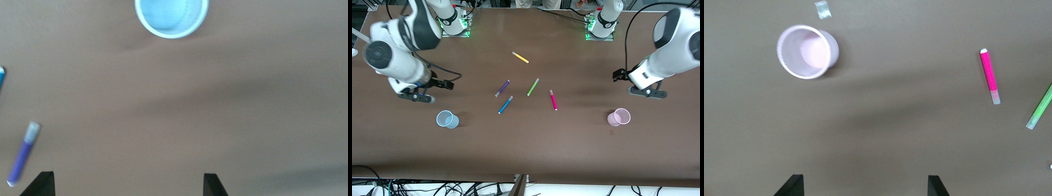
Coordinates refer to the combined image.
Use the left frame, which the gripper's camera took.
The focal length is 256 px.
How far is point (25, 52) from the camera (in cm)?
41.7
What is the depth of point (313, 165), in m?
0.508
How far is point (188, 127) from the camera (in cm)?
46.9
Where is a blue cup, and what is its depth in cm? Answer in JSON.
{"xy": [171, 0], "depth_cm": 40.2}
